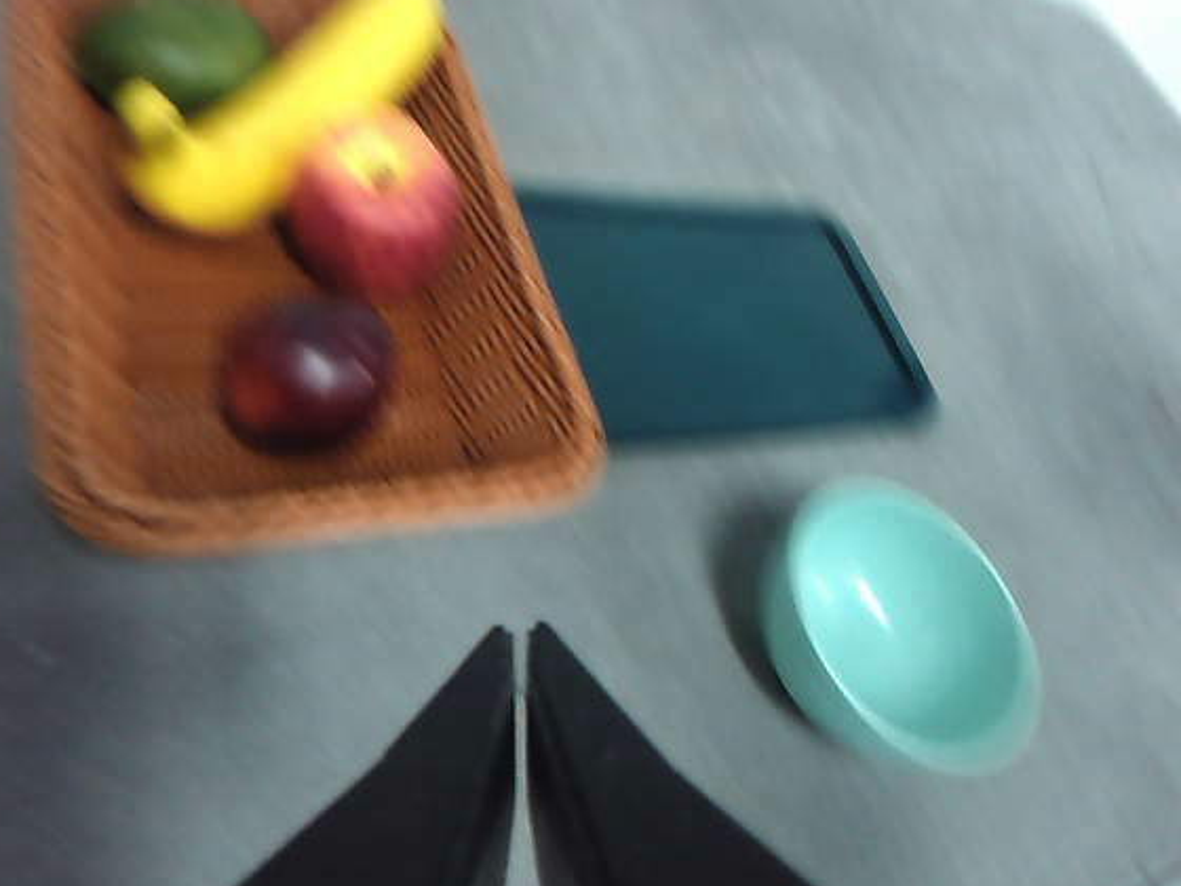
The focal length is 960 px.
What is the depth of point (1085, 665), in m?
0.507
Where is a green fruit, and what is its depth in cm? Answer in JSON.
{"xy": [195, 43], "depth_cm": 39.9}
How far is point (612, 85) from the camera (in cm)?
61.1
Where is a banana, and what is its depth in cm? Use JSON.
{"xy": [214, 174], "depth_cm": 36.3}
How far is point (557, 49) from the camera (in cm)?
60.9
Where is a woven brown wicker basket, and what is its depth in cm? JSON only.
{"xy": [486, 433], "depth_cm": 40.5}
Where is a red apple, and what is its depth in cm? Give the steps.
Pixel: (376, 190)
Opposite edges: (314, 147), (438, 271)
Apparent size = √((438 − 314)² + (271 − 147)²) = 175 px
Physical size ≈ 7.0 cm
Depth = focal length × physical size ÷ apparent size = 960 × 7.0 ÷ 175 = 38.4 cm
